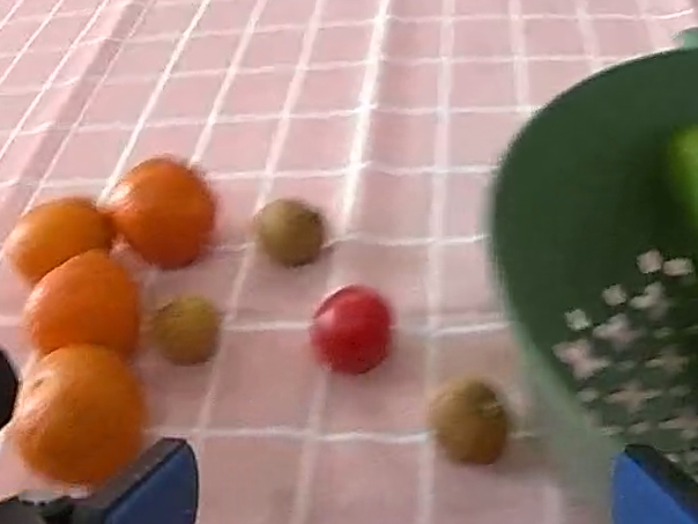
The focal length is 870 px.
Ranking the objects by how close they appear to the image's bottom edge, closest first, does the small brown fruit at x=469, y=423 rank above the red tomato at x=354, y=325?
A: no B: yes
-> B
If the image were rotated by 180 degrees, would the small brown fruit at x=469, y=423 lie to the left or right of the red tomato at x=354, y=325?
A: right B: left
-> B
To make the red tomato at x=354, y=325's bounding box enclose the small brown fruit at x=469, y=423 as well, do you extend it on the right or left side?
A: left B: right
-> B
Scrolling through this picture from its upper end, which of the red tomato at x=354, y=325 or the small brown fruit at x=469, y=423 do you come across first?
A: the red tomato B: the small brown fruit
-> A
